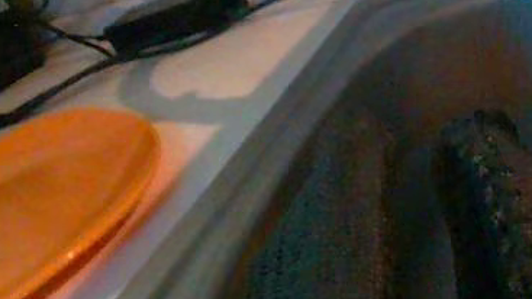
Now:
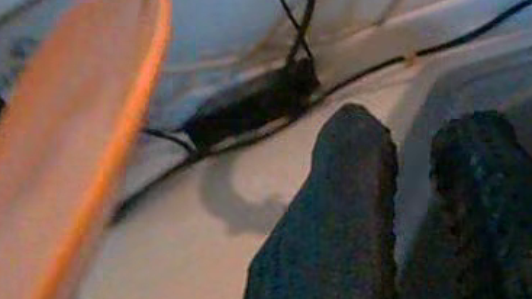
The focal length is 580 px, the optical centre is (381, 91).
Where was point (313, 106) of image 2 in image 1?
[239, 21]
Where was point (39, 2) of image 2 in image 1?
out of view
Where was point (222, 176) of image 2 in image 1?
[142, 77]
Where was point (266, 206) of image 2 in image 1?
[184, 100]
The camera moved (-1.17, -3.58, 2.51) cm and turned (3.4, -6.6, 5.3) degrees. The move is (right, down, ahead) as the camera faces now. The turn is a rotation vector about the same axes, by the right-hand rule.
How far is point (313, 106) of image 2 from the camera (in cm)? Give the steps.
Same point in image 1: (239, 21)
Lens distortion: small
With the camera's turn undone = (239, 21) rotated by (-3.4, 6.6, -5.3) degrees = (305, 67)
Parallax in y = 67 - 106 = -39 px
Pixels from centre = 67 - 91 = -24 px
Depth = (focal length · move down - pixels from centre · move ahead) / parallax = (580 · (-3.58) - (-24) · 2.51) / (-39) = (-2076.4 - (-60.24)) / (-39) = -2016.16 / (-39) = 51.7 cm
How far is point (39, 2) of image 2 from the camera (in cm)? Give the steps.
Same point in image 1: out of view, so can't triangulate
Depth by eye ≈ 64.2 cm
